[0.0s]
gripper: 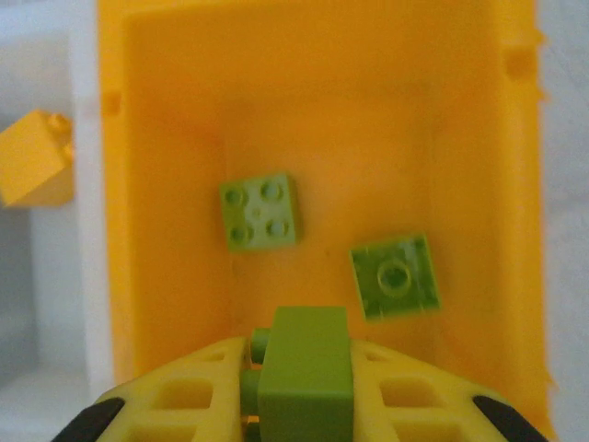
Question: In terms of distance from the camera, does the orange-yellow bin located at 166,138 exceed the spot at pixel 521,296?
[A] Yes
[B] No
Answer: A

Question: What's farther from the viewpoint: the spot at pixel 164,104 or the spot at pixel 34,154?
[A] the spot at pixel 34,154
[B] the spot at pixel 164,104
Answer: A

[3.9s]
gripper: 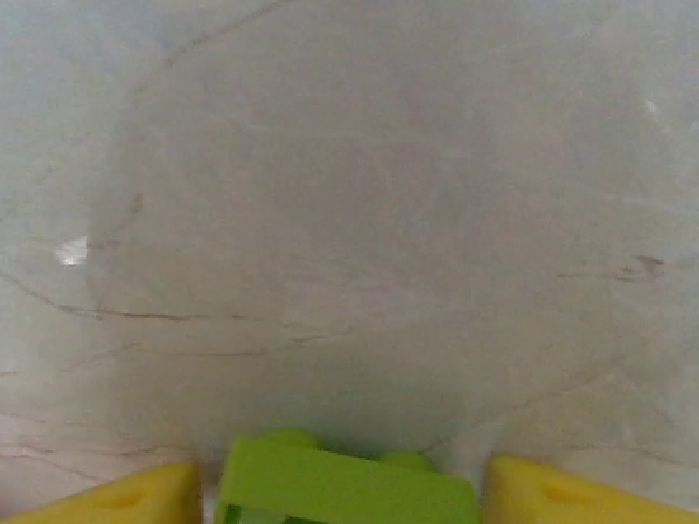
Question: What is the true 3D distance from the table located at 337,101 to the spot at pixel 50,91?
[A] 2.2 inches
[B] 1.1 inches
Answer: B

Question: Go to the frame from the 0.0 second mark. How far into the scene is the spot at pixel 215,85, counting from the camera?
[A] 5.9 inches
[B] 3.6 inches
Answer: A

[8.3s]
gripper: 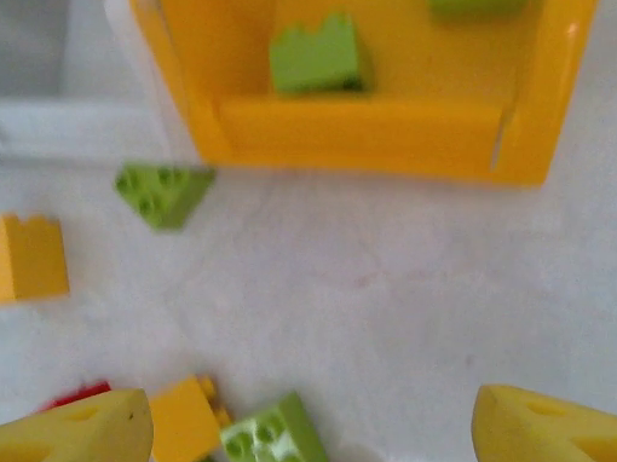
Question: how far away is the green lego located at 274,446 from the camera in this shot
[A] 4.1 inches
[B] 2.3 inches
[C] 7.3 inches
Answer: C

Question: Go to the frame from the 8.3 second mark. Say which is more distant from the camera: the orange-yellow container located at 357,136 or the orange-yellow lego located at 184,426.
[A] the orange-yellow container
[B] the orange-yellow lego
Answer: B

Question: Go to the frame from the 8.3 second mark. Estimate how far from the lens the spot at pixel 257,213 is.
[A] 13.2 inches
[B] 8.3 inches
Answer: B

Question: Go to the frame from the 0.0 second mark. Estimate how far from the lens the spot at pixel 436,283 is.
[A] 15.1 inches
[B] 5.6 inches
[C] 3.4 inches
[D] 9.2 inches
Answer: B

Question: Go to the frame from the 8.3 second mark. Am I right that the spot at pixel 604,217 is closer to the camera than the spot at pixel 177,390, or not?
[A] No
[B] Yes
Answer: B

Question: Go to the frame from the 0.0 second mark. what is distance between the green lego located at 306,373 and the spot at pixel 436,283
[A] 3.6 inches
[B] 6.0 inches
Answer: A

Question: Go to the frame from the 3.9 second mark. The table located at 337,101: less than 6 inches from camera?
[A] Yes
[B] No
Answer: A

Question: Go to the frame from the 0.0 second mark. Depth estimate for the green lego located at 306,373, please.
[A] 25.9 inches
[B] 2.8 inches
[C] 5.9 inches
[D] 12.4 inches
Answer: B

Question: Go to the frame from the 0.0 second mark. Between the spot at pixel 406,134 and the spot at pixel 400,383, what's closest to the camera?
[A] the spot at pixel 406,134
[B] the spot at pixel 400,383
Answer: B

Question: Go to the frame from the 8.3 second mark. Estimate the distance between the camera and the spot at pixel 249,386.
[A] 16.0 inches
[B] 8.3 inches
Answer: B

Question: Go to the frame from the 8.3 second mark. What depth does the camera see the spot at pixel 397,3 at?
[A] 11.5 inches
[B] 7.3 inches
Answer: B

